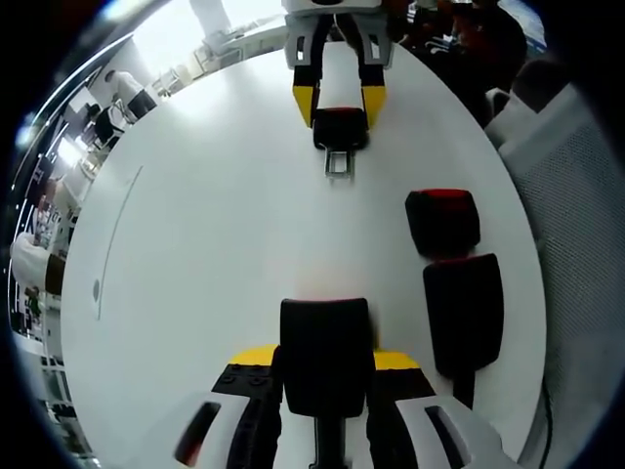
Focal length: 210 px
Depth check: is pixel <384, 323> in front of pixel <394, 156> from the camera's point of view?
yes

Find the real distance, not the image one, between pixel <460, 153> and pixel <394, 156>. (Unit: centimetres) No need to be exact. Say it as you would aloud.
nine centimetres

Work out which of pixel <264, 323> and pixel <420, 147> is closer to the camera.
pixel <264, 323>

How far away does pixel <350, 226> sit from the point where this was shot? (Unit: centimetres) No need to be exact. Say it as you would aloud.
seventeen centimetres

